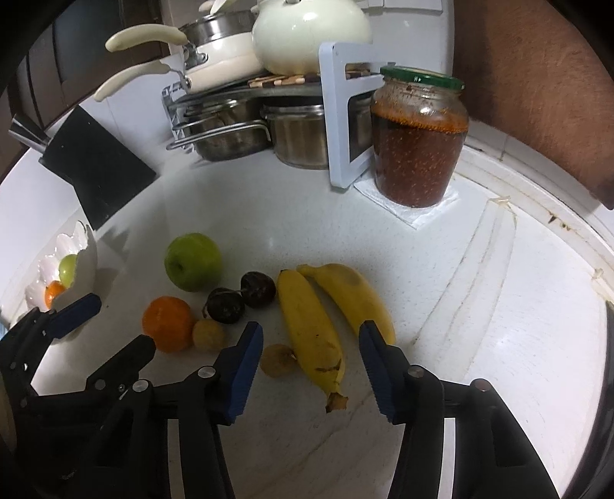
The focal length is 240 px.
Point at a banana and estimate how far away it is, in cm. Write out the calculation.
Pixel: (359, 302)
Edge pixels: (340, 309), (369, 283)
Apparent size = sqrt((369 - 340)**2 + (309 - 283)**2) = 39 px
Actual size ~ 2.6 cm
Distance from the camera = focal length * actual size / apparent size = 240 * 2.6 / 39 = 16.0 cm
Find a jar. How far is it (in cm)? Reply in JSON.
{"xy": [418, 115], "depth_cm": 15.5}
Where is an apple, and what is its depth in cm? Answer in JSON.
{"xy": [192, 260], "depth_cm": 16.8}
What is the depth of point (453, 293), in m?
0.170
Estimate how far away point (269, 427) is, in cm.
12.5
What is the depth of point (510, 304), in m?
0.153
